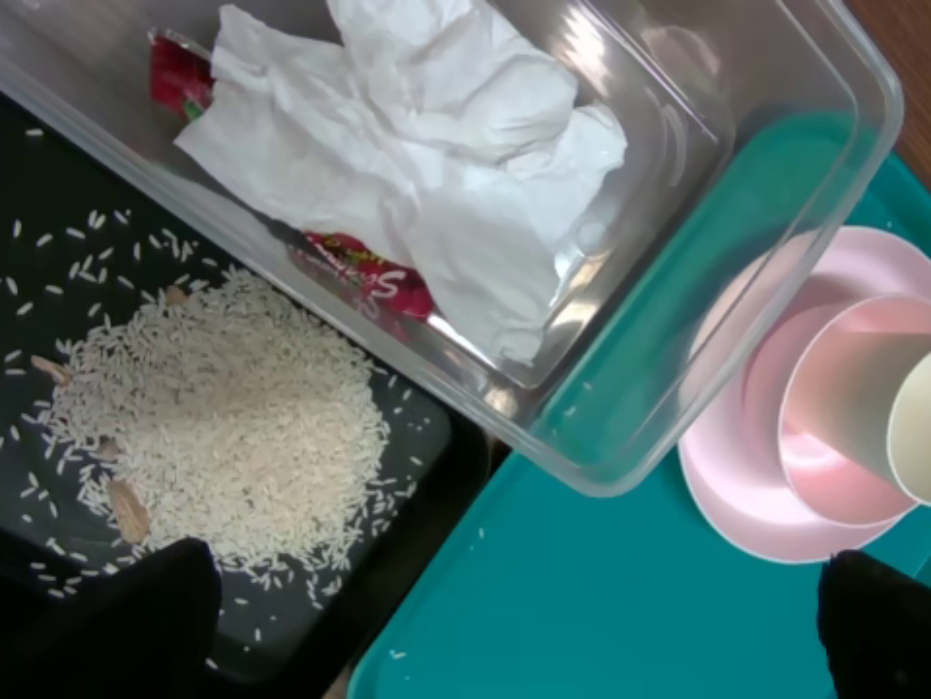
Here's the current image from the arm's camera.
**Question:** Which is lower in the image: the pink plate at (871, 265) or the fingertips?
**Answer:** In the image, the fingertips appear lower than the pink plate at (871, 265).

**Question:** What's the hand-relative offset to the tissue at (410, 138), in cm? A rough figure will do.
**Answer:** Travel 4 cm left, 4 cm up and 17 cm forward.

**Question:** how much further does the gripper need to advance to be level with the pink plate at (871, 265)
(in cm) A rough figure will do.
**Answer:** Around 26 cm forward.

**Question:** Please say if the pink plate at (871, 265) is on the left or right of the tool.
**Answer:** Easy: right.

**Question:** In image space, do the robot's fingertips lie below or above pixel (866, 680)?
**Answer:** The robot's fingertips appear above pixel (866, 680) in the photo.

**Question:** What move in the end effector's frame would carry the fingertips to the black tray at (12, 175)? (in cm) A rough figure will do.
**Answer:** Using the gripper's own axes, the move from the fingertips to the black tray at (12, 175) is 19 cm left, 3 cm up and 17 cm forward.

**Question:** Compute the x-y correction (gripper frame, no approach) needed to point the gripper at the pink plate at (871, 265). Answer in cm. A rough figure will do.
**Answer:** To line the gripper up with the pink plate at (871, 265) in its own frame, it should move 19 cm right and 4 cm down.

